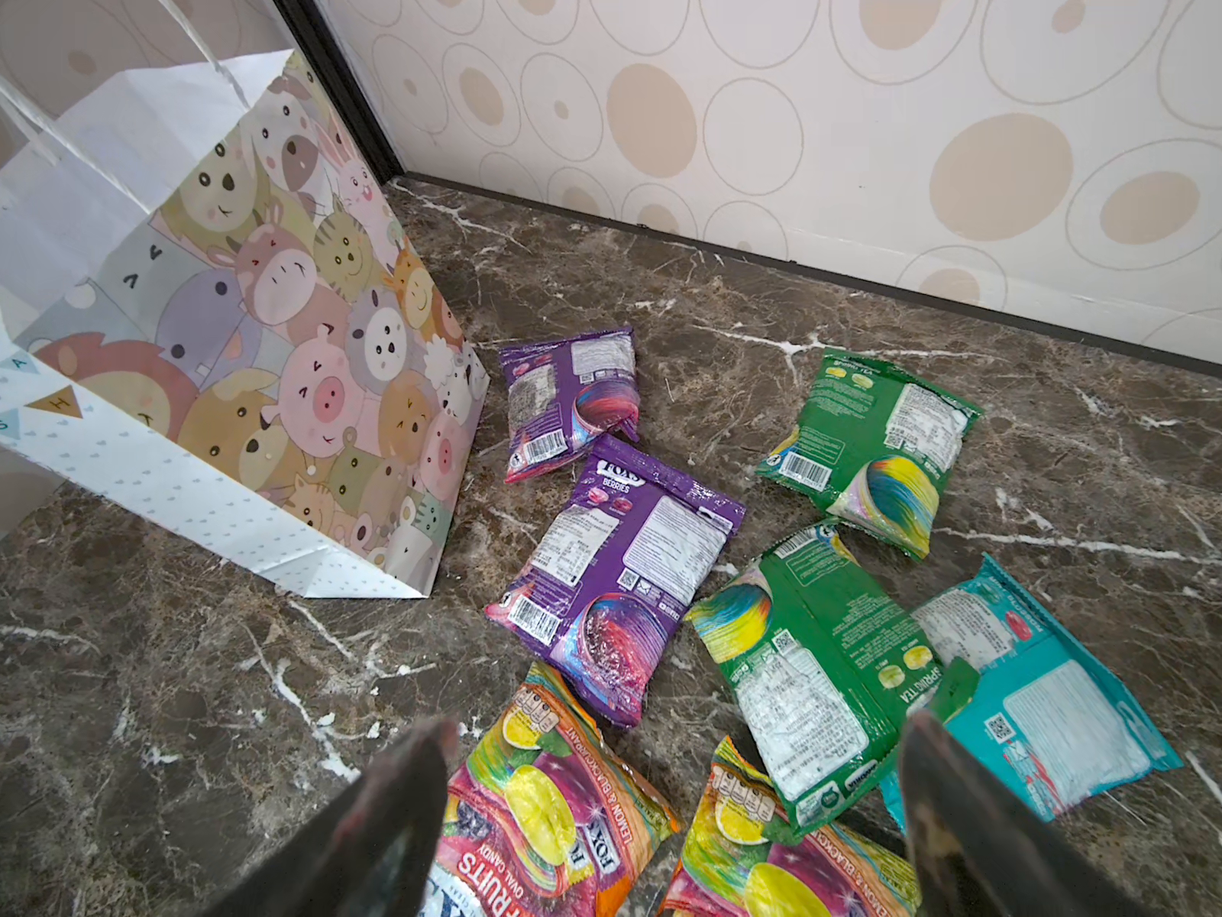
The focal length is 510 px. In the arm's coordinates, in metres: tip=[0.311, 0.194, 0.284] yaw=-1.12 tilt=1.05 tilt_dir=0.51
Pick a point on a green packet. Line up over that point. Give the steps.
Green packet: at (869, 450)
Spot straight below the gripper: (713, 791)
Gap right in the image ≈ 0.129 m
Gap up in the image ≈ 0.207 m
Image right, in the arm's axes = (cos(yaw), sin(yaw)) = (cos(-1.12), sin(-1.12)) = (0.436, -0.900)
Image up, in the arm's axes = (-sin(yaw), cos(yaw)) = (0.900, 0.436)
Move = gap right × image right + gap up × image up = 0.129 × (0.436, -0.900) + 0.207 × (0.900, 0.436) = (0.243, -0.026) m
Goal = tip + move = (0.311, 0.194) + (0.243, -0.026) = (0.554, 0.168) m
Length of the move = √(0.243² + (-0.026)²) = 0.244 m
Already lined up (within 0.02 m)? 0.244 ≥ 0.02, so no
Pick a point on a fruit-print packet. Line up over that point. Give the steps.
Fruit-print packet: at (559, 823)
Spot straight below the gripper: (713, 791)
Gap right in the image ≈ -0.089 m
Gap up in the image ≈ -0.014 m
Image right, in the arm's axes = (cos(yaw), sin(yaw)) = (cos(-1.12), sin(-1.12)) = (0.436, -0.900)
Image up, in the arm's axes = (-sin(yaw), cos(yaw)) = (0.900, 0.436)
Move = gap right × image right + gap up × image up = -0.089 × (0.436, -0.900) + (-0.014) × (0.900, 0.436) = (-0.051, 0.074) m
Goal = tip + move = (0.311, 0.194) + (-0.051, 0.074) = (0.260, 0.268) m
Length of the move = √((-0.051)² + 0.074²) = 0.090 m
Already lined up (within 0.02 m)? 0.090 ≥ 0.02, so no
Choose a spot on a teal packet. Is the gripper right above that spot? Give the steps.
Teal packet: at (1052, 724)
Spot straight below the gripper: (713, 791)
Gap right in the image ≈ 0.194 m
Gap up in the image ≈ 0.028 m
Image right, in the arm's axes = (cos(yaw), sin(yaw)) = (cos(-1.12), sin(-1.12)) = (0.436, -0.900)
Image up, in the arm's axes = (-sin(yaw), cos(yaw)) = (0.900, 0.436)
Move = gap right × image right + gap up × image up = 0.194 × (0.436, -0.900) + 0.028 × (0.900, 0.436) = (0.110, -0.162) m
Goal = tip + move = (0.311, 0.194) + (0.110, -0.162) = (0.421, 0.032) m
Length of the move = √(0.110² + (-0.162)²) = 0.196 m
Lined up (within 0.02 m)? 0.196 ≥ 0.02, so no
